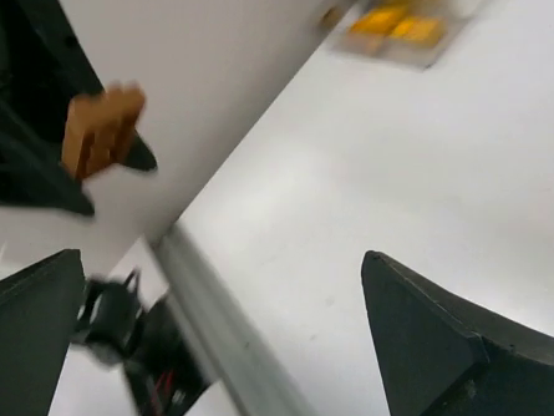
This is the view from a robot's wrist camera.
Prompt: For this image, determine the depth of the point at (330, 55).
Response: 79.5 centimetres

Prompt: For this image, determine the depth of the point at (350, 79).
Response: 72.0 centimetres

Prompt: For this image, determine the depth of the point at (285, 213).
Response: 64.7 centimetres

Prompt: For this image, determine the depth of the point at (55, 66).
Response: 24.2 centimetres

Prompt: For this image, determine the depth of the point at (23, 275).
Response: 11.4 centimetres

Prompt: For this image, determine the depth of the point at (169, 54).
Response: 78.2 centimetres

